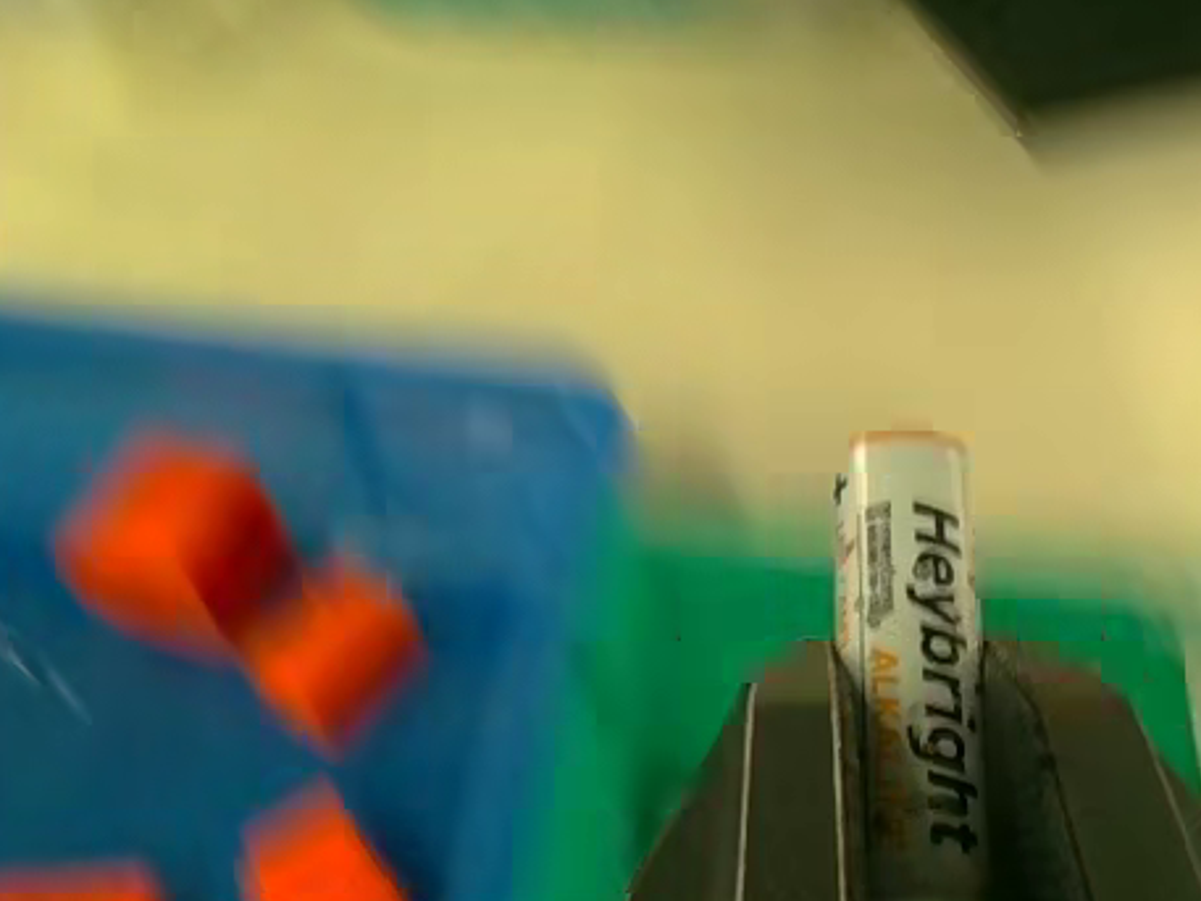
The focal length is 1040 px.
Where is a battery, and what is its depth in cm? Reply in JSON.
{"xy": [913, 660], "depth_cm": 8.7}
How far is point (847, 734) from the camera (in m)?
0.077
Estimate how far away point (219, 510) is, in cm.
22.0
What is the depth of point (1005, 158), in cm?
37.1
